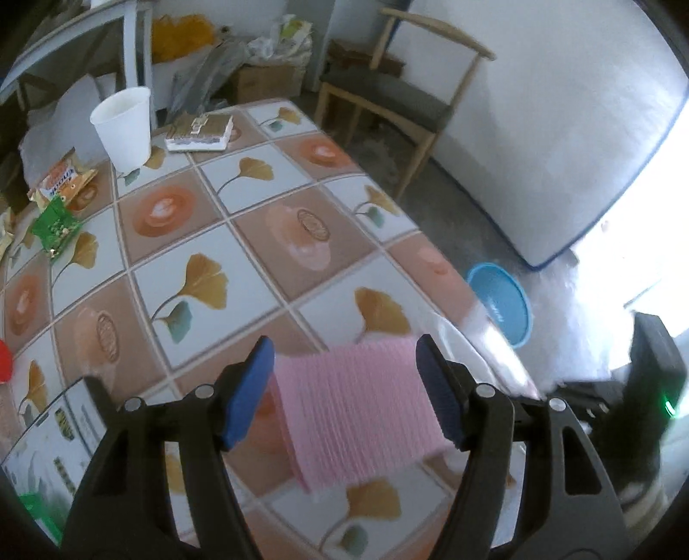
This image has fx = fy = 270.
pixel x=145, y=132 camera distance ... 200 millimeters
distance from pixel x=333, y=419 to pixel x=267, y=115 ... 379 millimeters
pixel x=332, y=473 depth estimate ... 132 millimeters
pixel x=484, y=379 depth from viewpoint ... 191 millimeters
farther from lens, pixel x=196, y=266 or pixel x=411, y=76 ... pixel x=411, y=76
